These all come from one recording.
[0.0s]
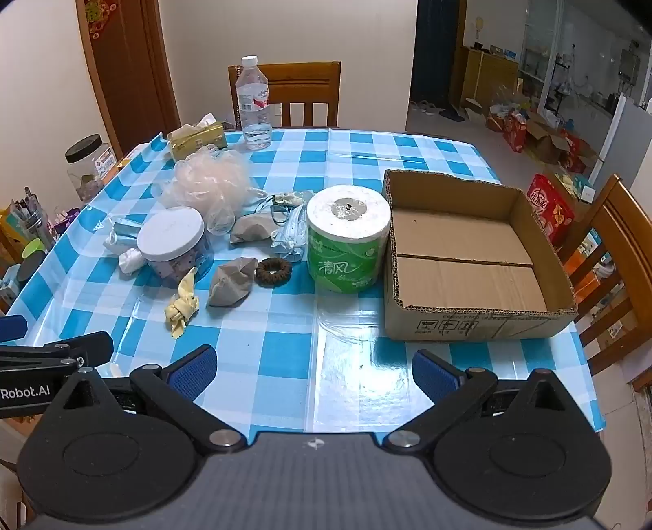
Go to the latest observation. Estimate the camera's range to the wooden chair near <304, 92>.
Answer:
91.2 cm.
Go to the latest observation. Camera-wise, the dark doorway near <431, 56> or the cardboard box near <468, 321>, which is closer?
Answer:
The cardboard box.
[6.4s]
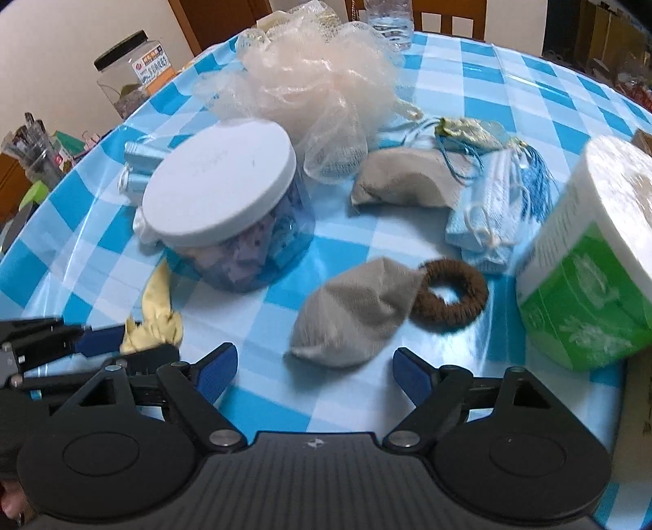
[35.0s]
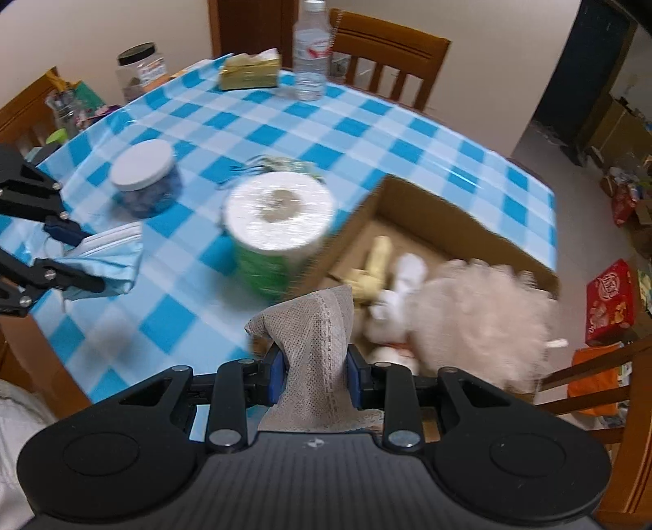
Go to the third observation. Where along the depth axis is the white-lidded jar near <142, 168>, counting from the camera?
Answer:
33.8 cm.
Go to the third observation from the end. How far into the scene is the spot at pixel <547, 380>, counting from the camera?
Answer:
6.8 cm.
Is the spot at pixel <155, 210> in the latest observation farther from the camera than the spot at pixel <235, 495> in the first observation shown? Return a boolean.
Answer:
True
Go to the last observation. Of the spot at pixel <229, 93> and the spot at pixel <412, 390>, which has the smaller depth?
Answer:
The spot at pixel <412, 390>.
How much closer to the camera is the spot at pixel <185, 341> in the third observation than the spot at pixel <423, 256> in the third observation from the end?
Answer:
10.8 cm.
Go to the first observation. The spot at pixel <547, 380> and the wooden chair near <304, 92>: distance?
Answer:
109.0 cm.
